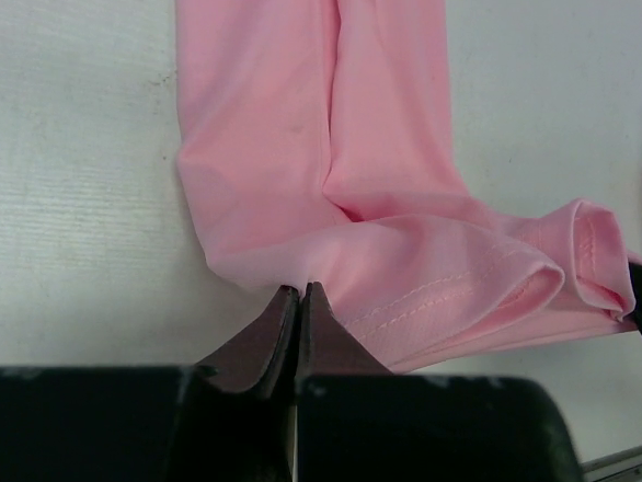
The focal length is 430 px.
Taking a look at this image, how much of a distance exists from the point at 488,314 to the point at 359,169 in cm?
15.1

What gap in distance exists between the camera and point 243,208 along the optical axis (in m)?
0.26

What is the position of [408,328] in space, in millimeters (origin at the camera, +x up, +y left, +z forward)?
(-35, -35, 174)

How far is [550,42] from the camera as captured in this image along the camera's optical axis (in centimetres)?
44.0

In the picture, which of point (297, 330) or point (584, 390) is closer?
point (297, 330)

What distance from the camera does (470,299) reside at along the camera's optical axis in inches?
7.26

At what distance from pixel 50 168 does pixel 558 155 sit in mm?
437

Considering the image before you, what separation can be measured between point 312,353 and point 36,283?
19.4 centimetres

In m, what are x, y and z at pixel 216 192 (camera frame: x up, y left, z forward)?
(0.029, 0.062, 0.254)

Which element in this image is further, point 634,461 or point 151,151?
point 634,461

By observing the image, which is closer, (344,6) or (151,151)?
(151,151)

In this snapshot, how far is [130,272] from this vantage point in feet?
0.78

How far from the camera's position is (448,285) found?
0.18m

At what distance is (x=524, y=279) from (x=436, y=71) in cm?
22.9

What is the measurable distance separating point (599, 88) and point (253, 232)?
0.45 m

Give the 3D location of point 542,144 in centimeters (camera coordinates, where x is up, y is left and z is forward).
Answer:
(9.5, -21.9, 42.1)

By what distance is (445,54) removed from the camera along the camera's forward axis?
0.36 meters

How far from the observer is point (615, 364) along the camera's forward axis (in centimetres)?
45.4

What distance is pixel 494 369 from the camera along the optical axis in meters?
0.37

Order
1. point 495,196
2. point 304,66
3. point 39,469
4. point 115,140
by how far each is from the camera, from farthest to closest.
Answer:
1. point 495,196
2. point 304,66
3. point 115,140
4. point 39,469

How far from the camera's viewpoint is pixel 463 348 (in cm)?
18.8

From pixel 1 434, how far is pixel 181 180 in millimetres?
233

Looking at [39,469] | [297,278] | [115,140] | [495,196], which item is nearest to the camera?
[39,469]
